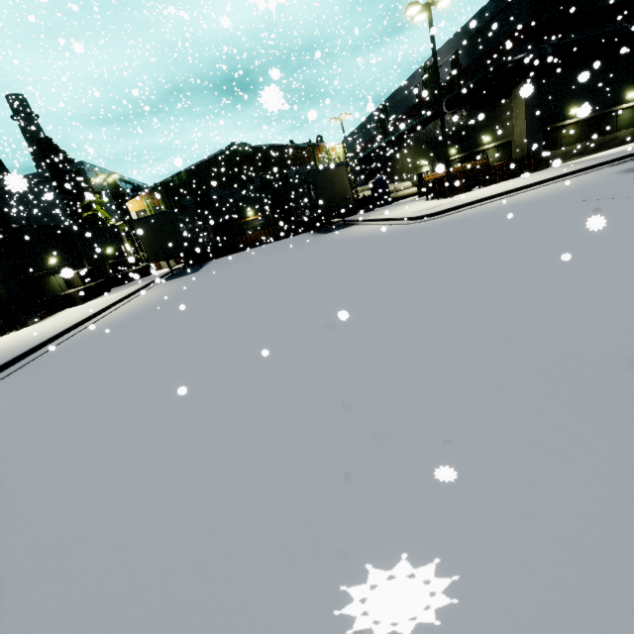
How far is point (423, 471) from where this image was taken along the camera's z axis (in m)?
2.32

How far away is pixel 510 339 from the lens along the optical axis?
3639 mm

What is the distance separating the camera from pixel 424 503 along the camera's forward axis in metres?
2.09

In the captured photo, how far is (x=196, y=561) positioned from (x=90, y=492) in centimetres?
168

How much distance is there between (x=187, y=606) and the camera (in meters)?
1.89

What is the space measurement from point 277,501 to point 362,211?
12.3 meters

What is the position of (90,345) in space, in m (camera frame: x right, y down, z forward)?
(-6.67, 0.83, 9.34)

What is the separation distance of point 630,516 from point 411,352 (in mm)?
2393

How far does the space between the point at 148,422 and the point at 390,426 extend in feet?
10.2

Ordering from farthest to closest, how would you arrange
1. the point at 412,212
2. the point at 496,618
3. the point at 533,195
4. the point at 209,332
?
the point at 412,212 > the point at 533,195 > the point at 209,332 > the point at 496,618

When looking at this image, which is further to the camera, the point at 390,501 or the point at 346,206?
the point at 346,206

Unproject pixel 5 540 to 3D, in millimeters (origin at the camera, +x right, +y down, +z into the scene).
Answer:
(-2749, 1971, 2797)

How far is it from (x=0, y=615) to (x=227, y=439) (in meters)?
1.83

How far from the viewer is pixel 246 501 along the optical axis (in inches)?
98.0

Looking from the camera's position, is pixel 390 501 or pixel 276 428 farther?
pixel 276 428

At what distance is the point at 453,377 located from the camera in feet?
10.7

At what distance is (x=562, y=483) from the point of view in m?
1.97

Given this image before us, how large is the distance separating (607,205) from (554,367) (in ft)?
27.3

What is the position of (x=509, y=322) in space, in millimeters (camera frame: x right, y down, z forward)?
(2434, 69, 4004)

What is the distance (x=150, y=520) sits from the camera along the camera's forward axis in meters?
2.57

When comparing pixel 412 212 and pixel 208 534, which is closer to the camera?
pixel 208 534

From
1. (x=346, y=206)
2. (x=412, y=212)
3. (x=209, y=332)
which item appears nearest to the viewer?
(x=209, y=332)

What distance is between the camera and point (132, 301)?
16281 millimetres
